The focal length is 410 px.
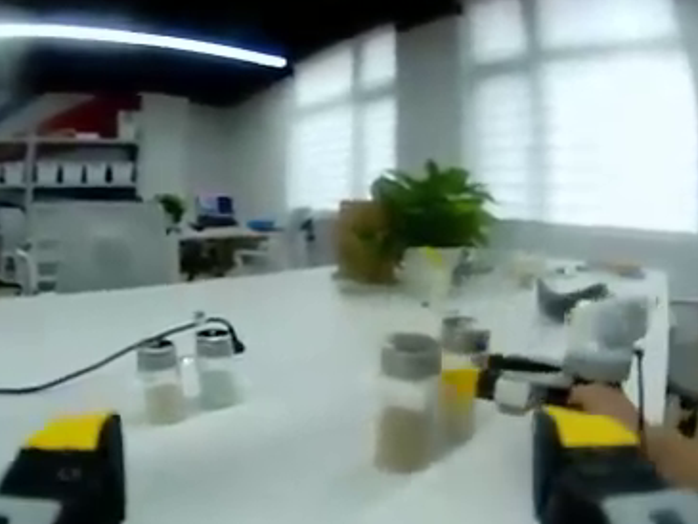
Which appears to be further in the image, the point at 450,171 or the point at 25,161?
the point at 25,161

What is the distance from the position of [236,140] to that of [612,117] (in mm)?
4687

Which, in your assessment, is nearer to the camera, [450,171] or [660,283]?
[450,171]

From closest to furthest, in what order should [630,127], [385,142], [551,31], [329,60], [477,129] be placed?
[630,127] < [551,31] < [477,129] < [385,142] < [329,60]

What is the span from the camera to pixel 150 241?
139.4 centimetres

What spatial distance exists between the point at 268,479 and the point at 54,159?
201.61 inches

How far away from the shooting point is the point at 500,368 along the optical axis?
0.37m

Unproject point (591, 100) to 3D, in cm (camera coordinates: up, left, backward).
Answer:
(99.3, -155.5, -203.6)

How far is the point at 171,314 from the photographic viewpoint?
2.662ft

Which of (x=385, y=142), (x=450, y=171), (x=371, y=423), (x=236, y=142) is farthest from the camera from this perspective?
(x=236, y=142)

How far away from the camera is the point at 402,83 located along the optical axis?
3.13 meters

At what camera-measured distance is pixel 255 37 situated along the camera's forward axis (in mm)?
3800

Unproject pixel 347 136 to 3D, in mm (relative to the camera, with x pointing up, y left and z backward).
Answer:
(1212, 13, -3742)

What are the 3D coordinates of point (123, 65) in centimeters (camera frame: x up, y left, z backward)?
(258.1, 298.2, -421.2)

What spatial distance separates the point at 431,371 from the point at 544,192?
244.9 cm

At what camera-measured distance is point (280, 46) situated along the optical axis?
4.07 m

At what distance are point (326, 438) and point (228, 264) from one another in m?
3.17

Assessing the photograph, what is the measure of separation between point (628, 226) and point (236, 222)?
10.304 feet

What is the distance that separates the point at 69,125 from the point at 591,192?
549.8 cm

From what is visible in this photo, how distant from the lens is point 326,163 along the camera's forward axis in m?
4.00

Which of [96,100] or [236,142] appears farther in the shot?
[236,142]

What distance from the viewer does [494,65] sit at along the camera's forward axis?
2500mm

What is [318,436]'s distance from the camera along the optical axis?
1.297 feet
